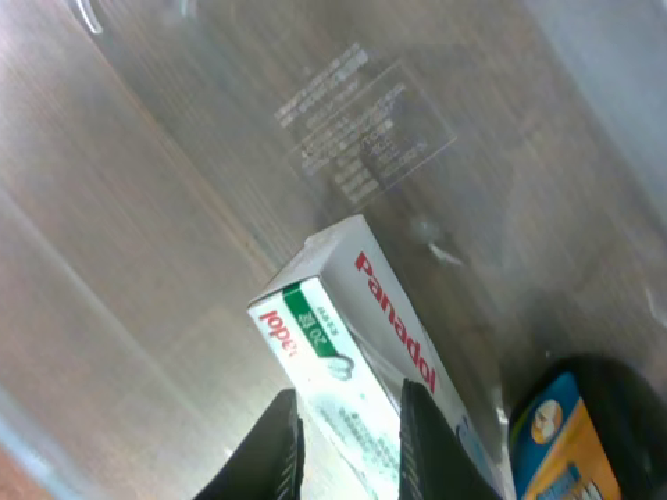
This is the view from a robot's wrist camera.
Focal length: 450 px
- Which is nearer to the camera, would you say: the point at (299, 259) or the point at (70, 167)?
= point at (299, 259)
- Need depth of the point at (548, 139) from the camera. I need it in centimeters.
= 14
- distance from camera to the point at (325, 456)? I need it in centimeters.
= 20
